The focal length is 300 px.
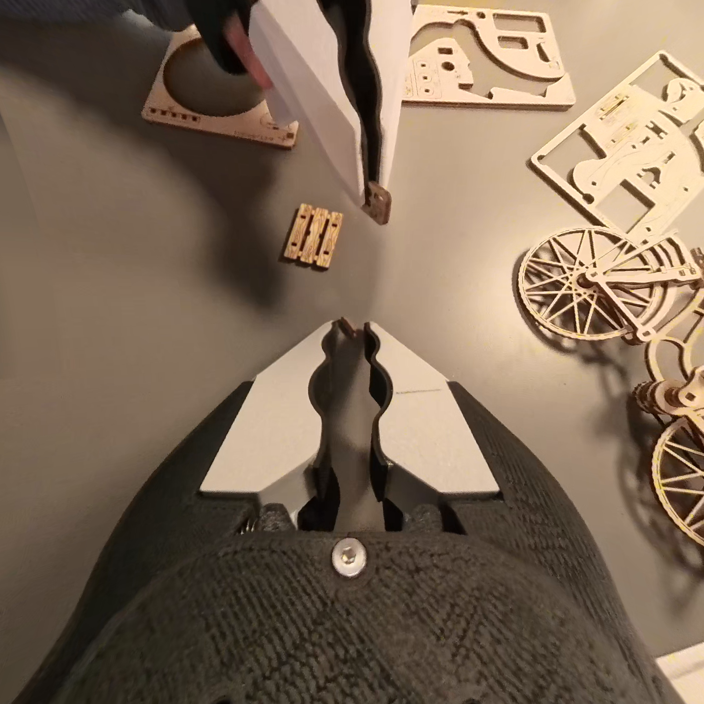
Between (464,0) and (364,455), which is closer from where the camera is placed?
(364,455)

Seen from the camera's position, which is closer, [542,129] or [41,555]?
[41,555]

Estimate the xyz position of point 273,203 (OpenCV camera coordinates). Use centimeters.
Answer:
(-4.5, -8.6, 17.0)

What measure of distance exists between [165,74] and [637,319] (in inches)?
11.98

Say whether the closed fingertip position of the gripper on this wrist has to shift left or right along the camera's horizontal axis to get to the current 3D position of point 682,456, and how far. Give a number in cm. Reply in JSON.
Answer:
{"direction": "right", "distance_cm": 16.3}

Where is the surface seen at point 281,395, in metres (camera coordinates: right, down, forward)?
(-0.022, 0.013, 0.091)

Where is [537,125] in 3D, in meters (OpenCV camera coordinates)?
(0.126, -0.153, 0.200)

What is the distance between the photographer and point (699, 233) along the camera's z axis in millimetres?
189

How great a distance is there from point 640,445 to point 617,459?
16mm

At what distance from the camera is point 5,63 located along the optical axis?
0.584ft

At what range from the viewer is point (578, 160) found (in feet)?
0.64

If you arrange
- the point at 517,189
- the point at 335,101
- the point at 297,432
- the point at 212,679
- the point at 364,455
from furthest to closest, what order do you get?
the point at 517,189
the point at 364,455
the point at 335,101
the point at 297,432
the point at 212,679

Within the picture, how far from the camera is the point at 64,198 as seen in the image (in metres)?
0.16

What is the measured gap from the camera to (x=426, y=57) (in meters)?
0.20

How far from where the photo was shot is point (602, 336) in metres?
0.15

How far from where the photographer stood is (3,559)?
0.12 meters

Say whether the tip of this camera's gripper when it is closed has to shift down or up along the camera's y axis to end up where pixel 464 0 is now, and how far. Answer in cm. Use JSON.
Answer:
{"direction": "up", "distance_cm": 25.3}

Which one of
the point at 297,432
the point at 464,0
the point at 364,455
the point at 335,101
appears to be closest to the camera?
the point at 297,432

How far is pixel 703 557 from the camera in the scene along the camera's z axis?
0.466 ft

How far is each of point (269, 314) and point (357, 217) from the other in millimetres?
77

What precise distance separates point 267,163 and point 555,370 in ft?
0.66

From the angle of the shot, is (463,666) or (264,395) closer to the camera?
(463,666)

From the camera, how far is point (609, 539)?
0.463 feet

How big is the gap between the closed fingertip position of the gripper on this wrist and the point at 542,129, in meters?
0.19

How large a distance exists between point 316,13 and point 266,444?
0.13 m

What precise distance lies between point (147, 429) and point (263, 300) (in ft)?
0.27

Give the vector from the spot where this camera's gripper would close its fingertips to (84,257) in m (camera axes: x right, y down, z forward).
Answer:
(-0.139, -0.036, 0.000)
